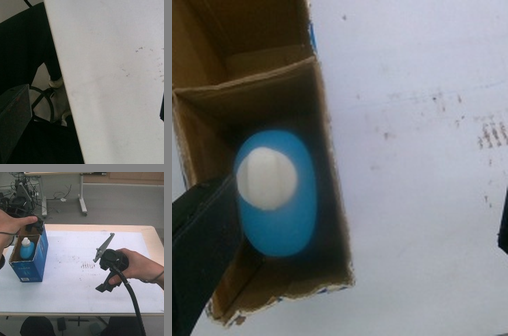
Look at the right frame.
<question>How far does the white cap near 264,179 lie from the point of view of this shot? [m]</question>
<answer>Close to 0.161m.</answer>
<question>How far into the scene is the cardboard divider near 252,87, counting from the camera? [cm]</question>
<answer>Around 21.4cm.</answer>
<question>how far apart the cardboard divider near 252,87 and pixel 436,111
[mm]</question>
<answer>About 241mm apart.</answer>
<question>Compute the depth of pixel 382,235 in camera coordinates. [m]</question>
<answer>Its depth is about 0.361m.</answer>
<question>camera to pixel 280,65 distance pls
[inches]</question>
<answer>Around 14.4in.</answer>
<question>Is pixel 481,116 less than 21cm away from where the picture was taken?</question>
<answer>No.</answer>
